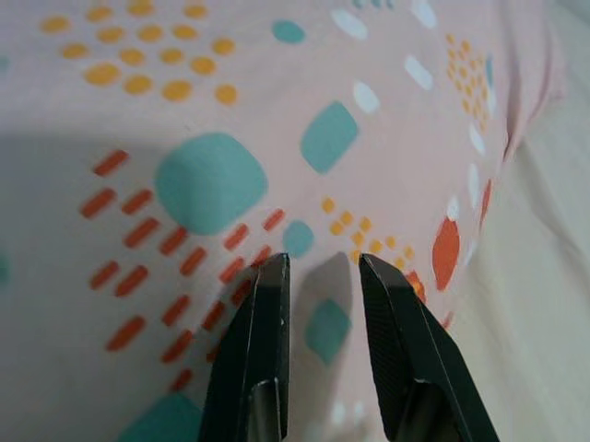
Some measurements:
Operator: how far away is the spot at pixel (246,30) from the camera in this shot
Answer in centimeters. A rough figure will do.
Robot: 12 cm or so.
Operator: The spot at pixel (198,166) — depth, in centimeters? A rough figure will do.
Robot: It's roughly 11 cm from the lens.
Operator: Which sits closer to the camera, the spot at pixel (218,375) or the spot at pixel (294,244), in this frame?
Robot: Looks like the spot at pixel (218,375).
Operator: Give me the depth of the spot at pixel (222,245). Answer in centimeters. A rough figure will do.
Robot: It's roughly 10 cm from the lens.
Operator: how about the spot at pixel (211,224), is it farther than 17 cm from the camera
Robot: no
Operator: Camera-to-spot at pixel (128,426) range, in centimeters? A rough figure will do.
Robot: That's 8 cm.
